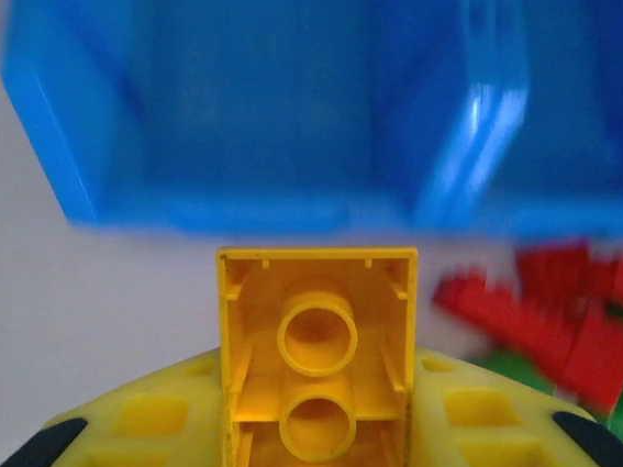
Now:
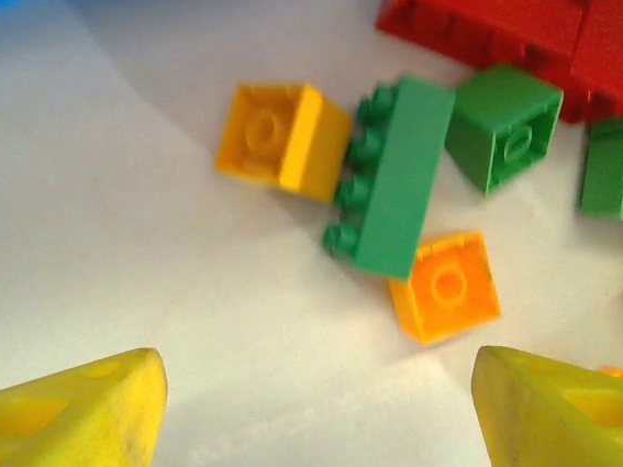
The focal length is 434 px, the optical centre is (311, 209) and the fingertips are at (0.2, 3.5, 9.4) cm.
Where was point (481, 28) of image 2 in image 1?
[502, 331]
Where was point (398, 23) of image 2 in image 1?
[447, 305]
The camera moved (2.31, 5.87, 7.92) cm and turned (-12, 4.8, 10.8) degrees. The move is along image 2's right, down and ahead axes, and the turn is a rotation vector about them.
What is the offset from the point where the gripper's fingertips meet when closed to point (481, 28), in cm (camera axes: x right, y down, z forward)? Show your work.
Same point in image 1: (502, 331)
Lens distortion: small
Corrected for the turn = (502, 331) rotated by (12, -4.8, -10.8) degrees = (466, 203)
Disparity in y = 203 - 28 = 175 px
Pixels from centre = 203 - 209 = -6 px
Depth = (focal length * move down - pixels from centre * move ahead) / disparity = (434 * 5.87 - (-6) * 7.92) / 175 = (2547.58 - (-47.52)) / 175 = 2595.1 / 175 = 14.8 cm
Right of the camera = (x - centre x) * depth / focal length = (481 - 311) * 14.8 / 434 = 5.8 cm
Down from the camera = (y - centre y) * depth / focal length = (28 - 209) * 14.8 / 434 = -6.2 cm
Offset = (right, down, depth) - fingertips = (5.8, -6.2, 14.8) - (0.2, 3.5, 9.4) = (5.6, -9.7, 5.4) cm
Between the fingers? no
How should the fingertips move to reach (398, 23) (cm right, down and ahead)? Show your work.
Same point in image 1: (447, 305)
Lens distortion: small
Corrected for the turn = (447, 305) rotated by (12, -4.8, -10.8) degrees = (413, 189)
Disparity in y = 189 - 23 = 166 px
Pixels from centre = 189 - 209 = -20 px
Depth = (focal length * move down - pixels from centre * move ahead) / disparity = (434 * 5.87 - (-20) * 7.92) / 166 = (2547.58 - (-158.4)) / 166 = 2705.98 / 166 = 16.3 cm
Right of the camera = (x - centre x) * depth / focal length = (398 - 311) * 16.3 / 434 = 3.3 cm
Down from the camera = (y - centre y) * depth / focal length = (23 - 209) * 16.3 / 434 = -7.0 cm
Offset = (right, down, depth) - fingertips = (3.3, -7.0, 16.3) - (0.2, 3.5, 9.4) = (3.1, -10.5, 6.9) cm
Between the fingers? no
